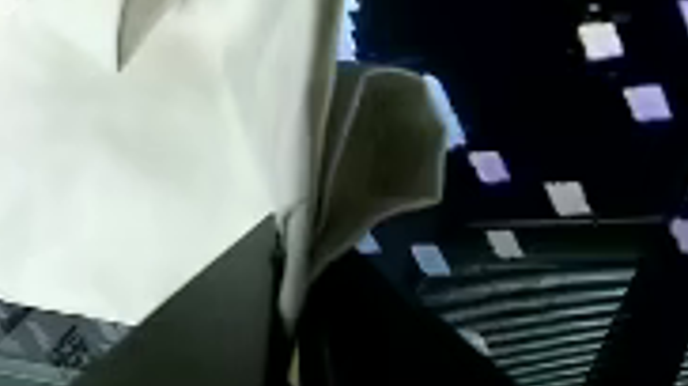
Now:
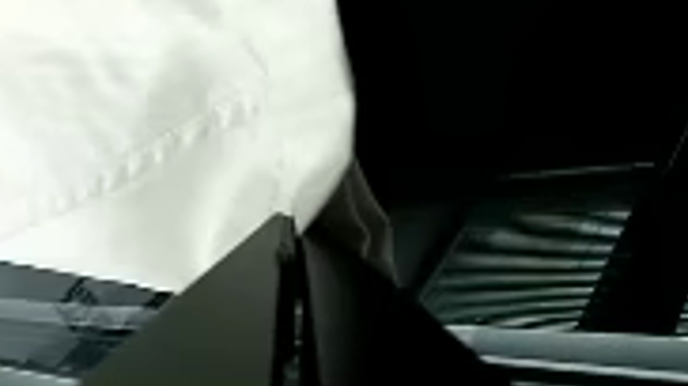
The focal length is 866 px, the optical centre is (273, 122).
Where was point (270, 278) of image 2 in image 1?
on the gripper
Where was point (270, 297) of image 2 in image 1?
on the gripper
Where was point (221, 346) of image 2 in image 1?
on the gripper
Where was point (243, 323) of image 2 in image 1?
on the gripper
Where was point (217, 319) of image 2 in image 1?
on the gripper
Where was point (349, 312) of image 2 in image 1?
on the gripper
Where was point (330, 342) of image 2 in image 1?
on the gripper
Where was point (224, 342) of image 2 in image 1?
on the gripper
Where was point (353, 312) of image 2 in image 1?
on the gripper
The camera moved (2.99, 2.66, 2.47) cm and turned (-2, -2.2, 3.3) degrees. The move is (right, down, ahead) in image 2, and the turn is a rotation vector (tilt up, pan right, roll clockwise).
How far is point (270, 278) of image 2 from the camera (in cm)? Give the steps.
In image 1: it moves with the camera, so can't triangulate
Depth by eye ~ 13.2 cm
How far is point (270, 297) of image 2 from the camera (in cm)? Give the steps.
In image 1: it moves with the camera, so can't triangulate
Depth by eye ~ 12.6 cm
